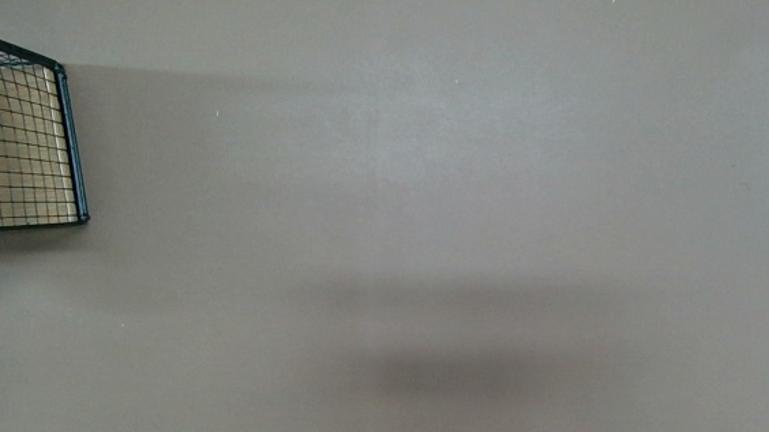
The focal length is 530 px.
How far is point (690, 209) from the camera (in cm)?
52.6
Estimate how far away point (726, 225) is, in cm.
52.9
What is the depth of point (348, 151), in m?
0.521
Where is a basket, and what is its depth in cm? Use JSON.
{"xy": [37, 146], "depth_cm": 50.7}
